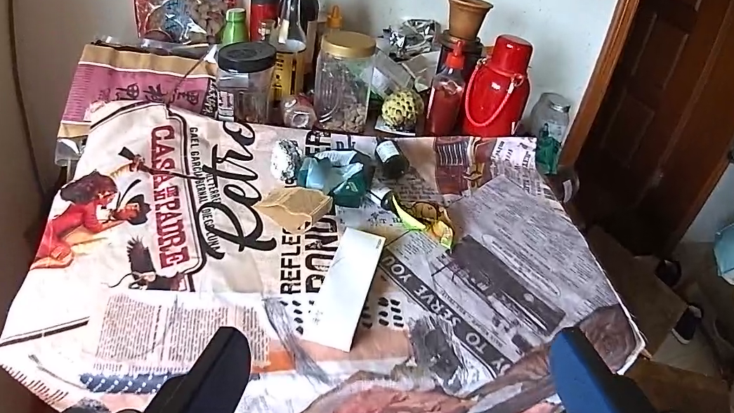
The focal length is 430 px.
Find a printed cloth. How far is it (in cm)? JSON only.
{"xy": [132, 321], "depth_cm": 38.9}
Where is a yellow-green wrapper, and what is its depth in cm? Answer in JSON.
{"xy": [427, 219], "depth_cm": 54.2}
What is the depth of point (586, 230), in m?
1.09
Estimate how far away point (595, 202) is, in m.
2.06
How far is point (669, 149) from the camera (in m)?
1.66
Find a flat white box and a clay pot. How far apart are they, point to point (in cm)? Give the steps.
Flat white box: at (346, 289), depth: about 45.6 cm
Clay pot: at (468, 17), depth: about 70.3 cm
Gap in the image plane: about 46.8 cm
Depth gap = 70.3 - 45.6 = 24.7 cm
Straight-line distance = sqrt(gap in the image plane^2 + depth gap^2) = sqrt(46.8^2 + 24.7^2) = 52.9 cm
